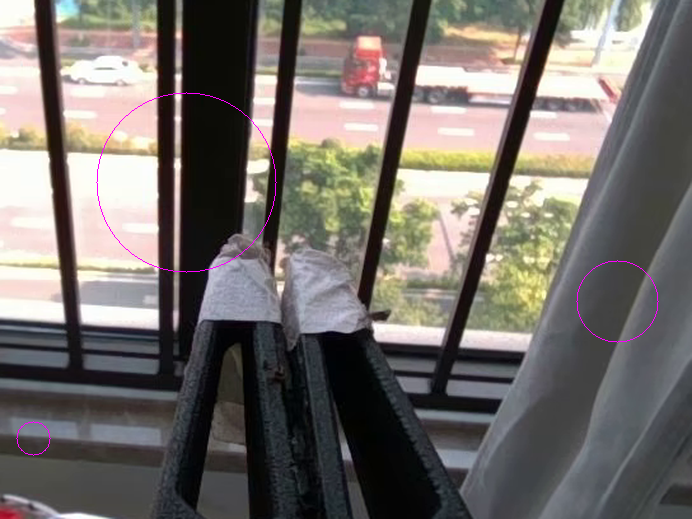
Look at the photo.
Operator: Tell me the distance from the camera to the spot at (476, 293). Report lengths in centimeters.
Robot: 114.2 centimeters
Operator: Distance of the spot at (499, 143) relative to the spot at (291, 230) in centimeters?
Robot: 26.6 centimeters
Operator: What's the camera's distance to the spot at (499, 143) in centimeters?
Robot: 100.9 centimeters
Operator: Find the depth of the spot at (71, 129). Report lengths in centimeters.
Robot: 98.1 centimeters
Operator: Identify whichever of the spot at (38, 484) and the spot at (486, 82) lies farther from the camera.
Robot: the spot at (38, 484)
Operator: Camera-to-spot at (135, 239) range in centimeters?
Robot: 109.8 centimeters
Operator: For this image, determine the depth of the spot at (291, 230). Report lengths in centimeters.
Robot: 105.5 centimeters
